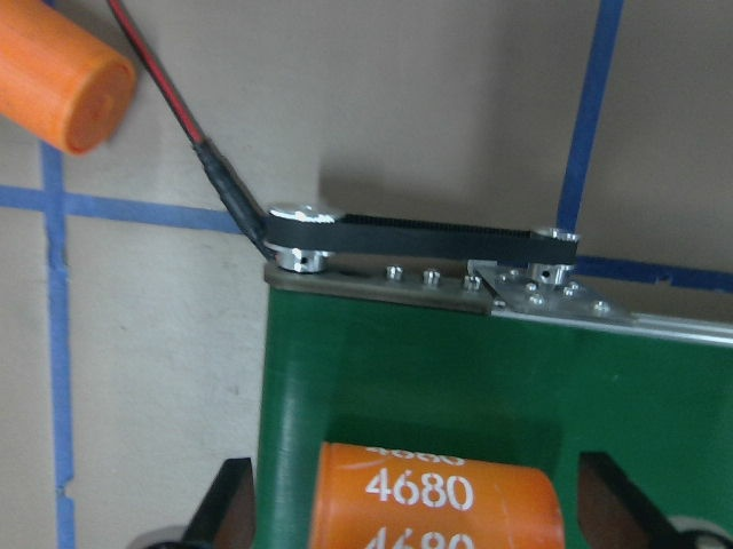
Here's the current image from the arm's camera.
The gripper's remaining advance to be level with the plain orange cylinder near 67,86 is 4.7 centimetres.
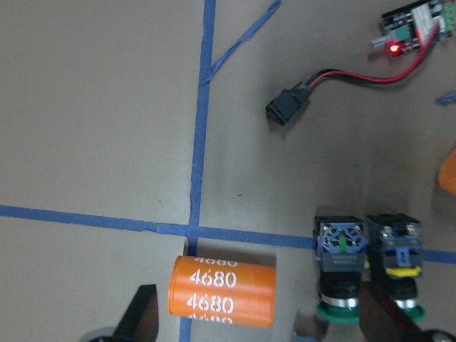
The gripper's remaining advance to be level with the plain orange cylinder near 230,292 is 7.8 centimetres.
